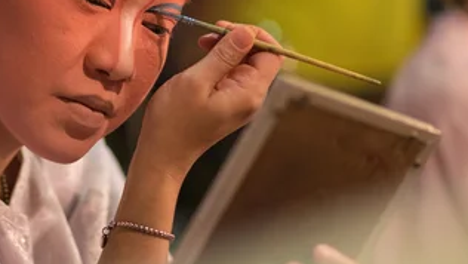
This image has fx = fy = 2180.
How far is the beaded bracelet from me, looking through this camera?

5.2 ft

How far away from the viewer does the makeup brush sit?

5.2 ft

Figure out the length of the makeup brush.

0.6 ft

